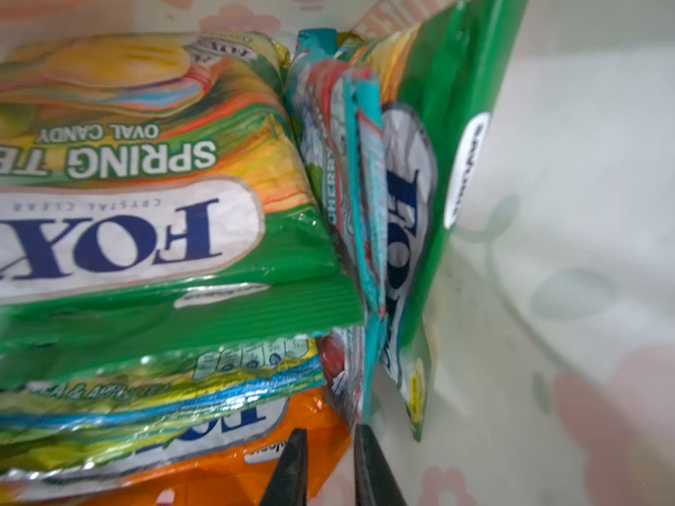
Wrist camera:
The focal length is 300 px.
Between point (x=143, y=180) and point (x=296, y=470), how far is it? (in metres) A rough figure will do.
about 0.09 metres
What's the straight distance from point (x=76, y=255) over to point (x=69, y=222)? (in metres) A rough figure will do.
about 0.01 metres
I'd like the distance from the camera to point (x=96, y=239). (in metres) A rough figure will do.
about 0.09 metres
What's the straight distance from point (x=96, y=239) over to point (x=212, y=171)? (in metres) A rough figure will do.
about 0.04 metres
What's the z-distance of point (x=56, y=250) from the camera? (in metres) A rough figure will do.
about 0.08 metres
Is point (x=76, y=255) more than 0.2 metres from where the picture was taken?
no
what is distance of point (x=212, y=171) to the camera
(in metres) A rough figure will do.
about 0.10 metres
